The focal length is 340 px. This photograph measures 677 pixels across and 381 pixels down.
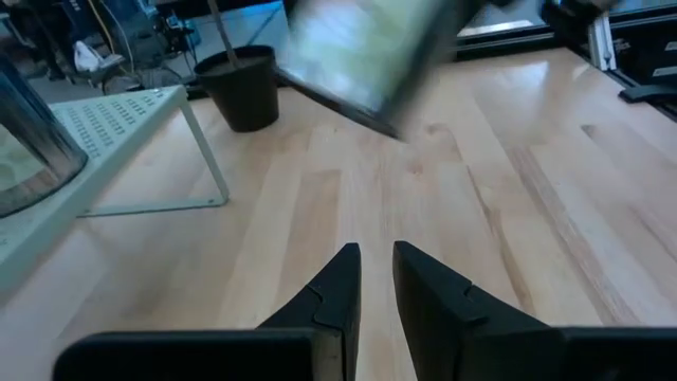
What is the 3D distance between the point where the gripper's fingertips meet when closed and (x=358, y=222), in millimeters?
231

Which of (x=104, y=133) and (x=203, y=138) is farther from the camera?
(x=203, y=138)

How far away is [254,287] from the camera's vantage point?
299mm

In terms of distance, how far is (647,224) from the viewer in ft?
0.922

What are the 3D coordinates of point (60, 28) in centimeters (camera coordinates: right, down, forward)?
(-253.7, -150.6, 306.8)

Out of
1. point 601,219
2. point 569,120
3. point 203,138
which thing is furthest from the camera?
point 569,120

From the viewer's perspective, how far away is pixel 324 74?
0.144 metres

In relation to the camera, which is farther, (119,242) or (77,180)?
(119,242)

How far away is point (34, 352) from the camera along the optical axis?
0.285 metres

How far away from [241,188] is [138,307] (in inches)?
6.59

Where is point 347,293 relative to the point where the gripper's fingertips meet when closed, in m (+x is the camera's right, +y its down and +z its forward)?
(-0.009, 0.001, -0.039)

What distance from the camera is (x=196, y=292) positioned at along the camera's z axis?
305 mm

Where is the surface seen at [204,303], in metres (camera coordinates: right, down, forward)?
(-0.118, 0.094, 0.295)

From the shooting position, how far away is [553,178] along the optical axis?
1.120 feet

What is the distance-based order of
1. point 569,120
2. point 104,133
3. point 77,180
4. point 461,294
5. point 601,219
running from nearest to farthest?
point 461,294, point 77,180, point 104,133, point 601,219, point 569,120

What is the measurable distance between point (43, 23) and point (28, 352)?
13.049ft

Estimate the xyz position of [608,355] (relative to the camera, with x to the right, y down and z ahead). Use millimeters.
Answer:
(28, 17, 35)

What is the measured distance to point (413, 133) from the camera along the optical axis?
44.8cm

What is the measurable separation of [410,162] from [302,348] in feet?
1.248

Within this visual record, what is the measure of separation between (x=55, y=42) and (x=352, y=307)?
4.216 meters

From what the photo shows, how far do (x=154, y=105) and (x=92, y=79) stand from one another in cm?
364.0

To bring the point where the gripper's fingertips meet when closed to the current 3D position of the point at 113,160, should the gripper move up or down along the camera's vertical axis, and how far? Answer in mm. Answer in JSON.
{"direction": "up", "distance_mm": 43}

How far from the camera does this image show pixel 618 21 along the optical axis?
0.567 meters

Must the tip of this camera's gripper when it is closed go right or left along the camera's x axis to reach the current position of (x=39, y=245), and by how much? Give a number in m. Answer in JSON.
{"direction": "left", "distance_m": 0.174}

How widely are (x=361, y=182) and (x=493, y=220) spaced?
144 millimetres

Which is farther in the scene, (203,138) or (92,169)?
(203,138)

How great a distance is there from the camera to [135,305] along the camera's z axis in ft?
1.003
